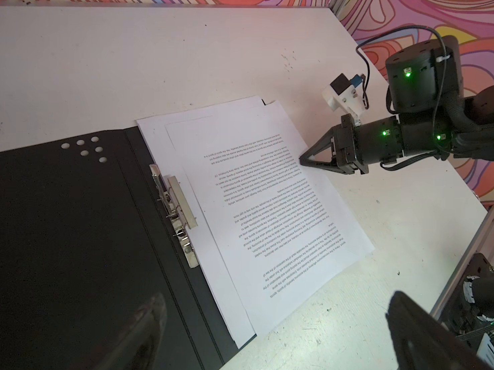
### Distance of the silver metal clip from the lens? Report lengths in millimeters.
290 millimeters

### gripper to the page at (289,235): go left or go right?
Right

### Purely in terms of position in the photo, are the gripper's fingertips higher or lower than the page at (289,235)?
Lower

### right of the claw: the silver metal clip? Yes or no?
No

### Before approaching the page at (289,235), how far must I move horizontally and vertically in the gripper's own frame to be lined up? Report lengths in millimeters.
Right: 25 millimeters, then down: 135 millimeters

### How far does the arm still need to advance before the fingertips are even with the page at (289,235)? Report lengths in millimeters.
206 millimeters

